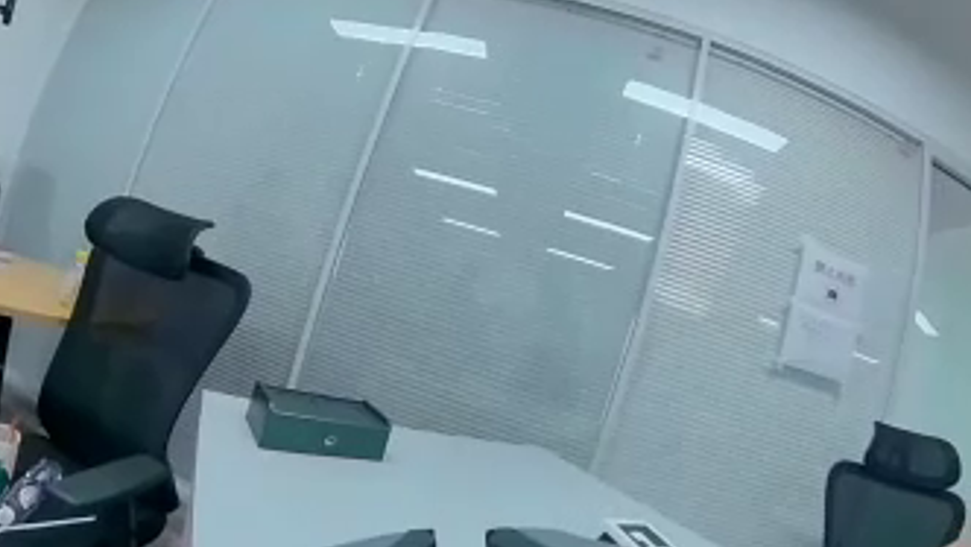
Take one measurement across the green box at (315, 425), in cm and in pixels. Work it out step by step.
Physical size: about 24.0 cm
Edge pixels: (251, 414), (386, 438)
Size in the image = sqrt((386 - 251)^2 + (438 - 414)^2) = 137 px
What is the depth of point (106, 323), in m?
0.88
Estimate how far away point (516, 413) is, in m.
1.39
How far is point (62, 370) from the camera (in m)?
0.85
